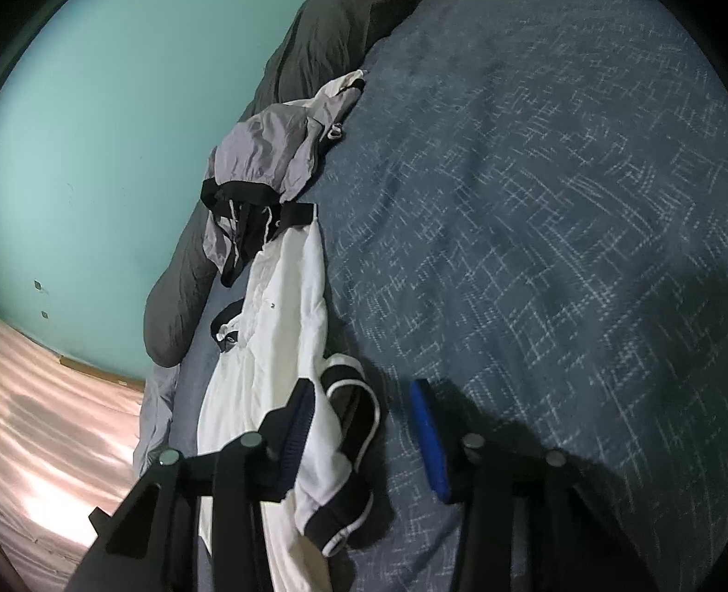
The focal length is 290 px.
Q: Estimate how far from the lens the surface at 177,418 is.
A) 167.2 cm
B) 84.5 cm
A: B
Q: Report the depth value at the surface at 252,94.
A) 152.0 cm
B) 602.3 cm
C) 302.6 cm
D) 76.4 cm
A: D
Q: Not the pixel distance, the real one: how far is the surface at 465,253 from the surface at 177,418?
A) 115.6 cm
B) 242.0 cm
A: A
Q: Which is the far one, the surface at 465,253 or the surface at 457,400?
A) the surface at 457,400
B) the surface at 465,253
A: B
